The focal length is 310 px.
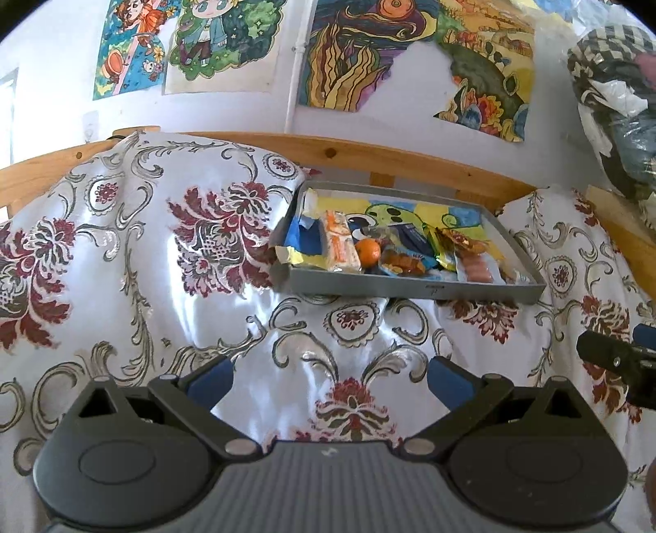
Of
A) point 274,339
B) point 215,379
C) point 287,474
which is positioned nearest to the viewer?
point 287,474

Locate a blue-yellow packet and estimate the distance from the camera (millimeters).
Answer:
[306, 242], 404 millimeters

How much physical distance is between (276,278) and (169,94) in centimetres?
54.3

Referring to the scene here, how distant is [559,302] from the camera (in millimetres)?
371

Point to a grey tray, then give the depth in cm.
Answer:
[410,289], 34.8 cm

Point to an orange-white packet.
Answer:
(339, 242)

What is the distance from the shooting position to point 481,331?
335 millimetres

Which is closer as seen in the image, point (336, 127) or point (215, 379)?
point (215, 379)

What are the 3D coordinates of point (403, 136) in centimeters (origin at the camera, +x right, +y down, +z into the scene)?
(15.5, -31.8, 58.5)

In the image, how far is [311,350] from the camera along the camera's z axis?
30.0 centimetres

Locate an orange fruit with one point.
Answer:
[368,250]

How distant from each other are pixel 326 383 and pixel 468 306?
0.669ft

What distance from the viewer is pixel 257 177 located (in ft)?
1.38

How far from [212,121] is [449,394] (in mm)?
678

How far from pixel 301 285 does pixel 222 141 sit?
0.950ft

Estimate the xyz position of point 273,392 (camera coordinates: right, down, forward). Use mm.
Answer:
(-53, 99, 263)

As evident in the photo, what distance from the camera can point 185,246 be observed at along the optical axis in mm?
312

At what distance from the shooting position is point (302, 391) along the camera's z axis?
0.894 ft

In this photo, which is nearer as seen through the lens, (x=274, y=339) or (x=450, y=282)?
(x=274, y=339)

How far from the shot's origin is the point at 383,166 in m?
0.55

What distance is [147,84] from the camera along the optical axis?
49.9 cm
